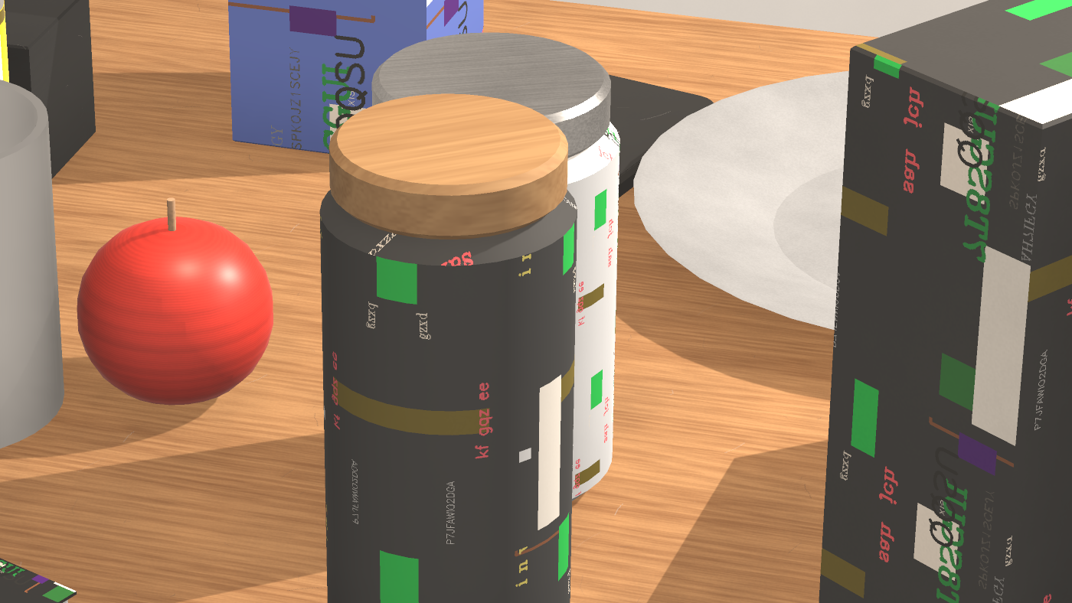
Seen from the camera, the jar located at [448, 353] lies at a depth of 85.6 centimetres.
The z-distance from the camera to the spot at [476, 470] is 87.3 centimetres.
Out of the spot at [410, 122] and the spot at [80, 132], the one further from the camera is the spot at [80, 132].
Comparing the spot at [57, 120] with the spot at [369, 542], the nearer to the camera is the spot at [369, 542].
